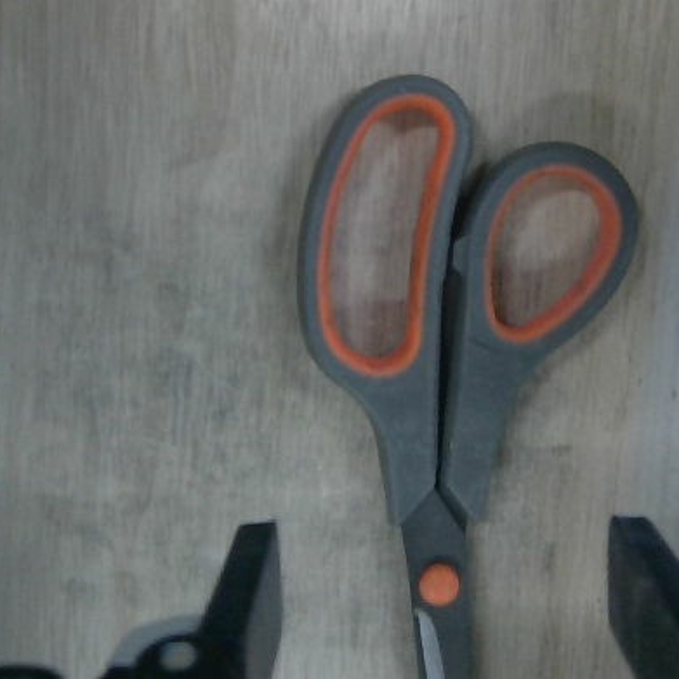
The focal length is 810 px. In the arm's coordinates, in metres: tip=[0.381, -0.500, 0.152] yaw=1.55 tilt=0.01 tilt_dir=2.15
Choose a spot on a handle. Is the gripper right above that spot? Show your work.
Handle: pixel (396, 382)
Spot straight below the gripper: (432, 492)
Gap right in the picture ≈ -0.009 m
Gap up in the picture ≈ 0.028 m
Picture right, in the arm's axes = (cos(yaw), sin(yaw)) = (cos(1.55), sin(1.55)) = (0.021, 1.000)
Picture up, in the arm's axes = (-sin(yaw), cos(yaw)) = (-1.000, 0.021)
Move = gap right × picture right + gap up × picture up = -0.009 × (0.021, 1.000) + 0.028 × (-1.000, 0.021) = (-0.028, -0.008) m
New position = tip + move = (0.381, -0.500) + (-0.028, -0.008) = (0.353, -0.508) m
Length of the move = √((-0.028)² + (-0.008)²) = 0.029 m
Lined up (within 0.02 m)? 0.029 ≥ 0.02, so no
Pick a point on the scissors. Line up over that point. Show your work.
Scissors: pixel (438, 396)
Spot straight below the gripper: (432, 492)
Gap right in the picture ≈ 0.002 m
Gap up in the picture ≈ 0.023 m
Picture right, in the arm's axes = (cos(yaw), sin(yaw)) = (cos(1.55), sin(1.55)) = (0.021, 1.000)
Picture up, in the arm's axes = (-sin(yaw), cos(yaw)) = (-1.000, 0.021)
Move = gap right × picture right + gap up × picture up = 0.002 × (0.021, 1.000) + 0.023 × (-1.000, 0.021) = (-0.023, 0.002) m
New position = tip + move = (0.381, -0.500) + (-0.023, 0.002) = (0.358, -0.498) m
Length of the move = √((-0.023)² + 0.002²) = 0.023 m
Lined up to begin with (within 0.02 m)? 0.023 ≥ 0.02, so no
